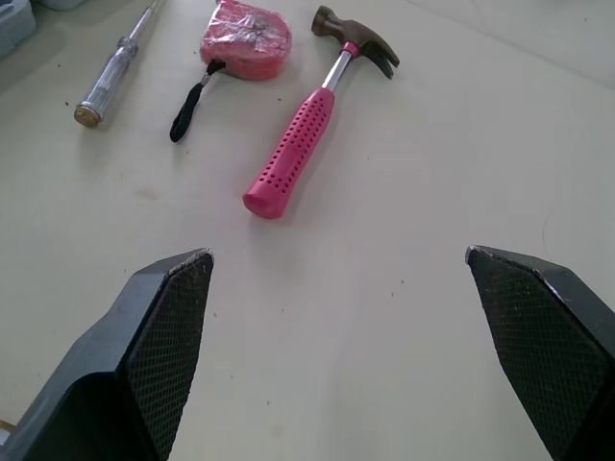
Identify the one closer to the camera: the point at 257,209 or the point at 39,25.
point at 257,209
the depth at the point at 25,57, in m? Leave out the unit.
0.225
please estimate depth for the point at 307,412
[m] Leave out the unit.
0.176
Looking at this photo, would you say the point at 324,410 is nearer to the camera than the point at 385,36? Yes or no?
Yes
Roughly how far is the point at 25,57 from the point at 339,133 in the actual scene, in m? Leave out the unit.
0.196
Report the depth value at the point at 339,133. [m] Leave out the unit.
0.244
